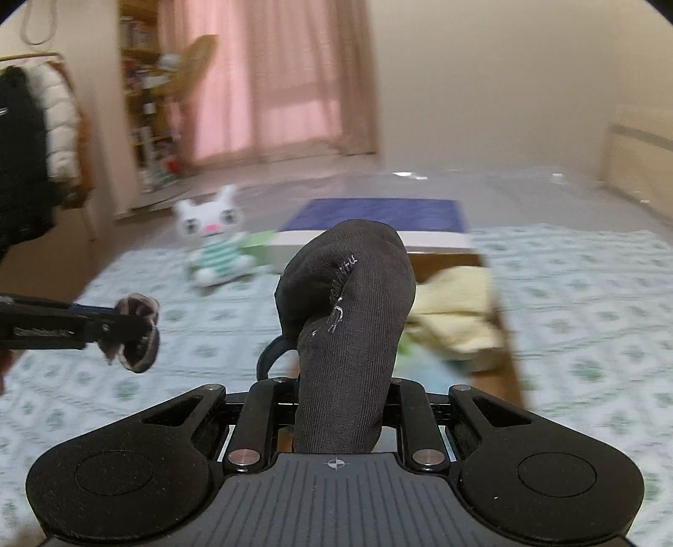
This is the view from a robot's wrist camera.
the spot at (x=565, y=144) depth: 108.5 cm
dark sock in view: true
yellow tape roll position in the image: no yellow tape roll visible
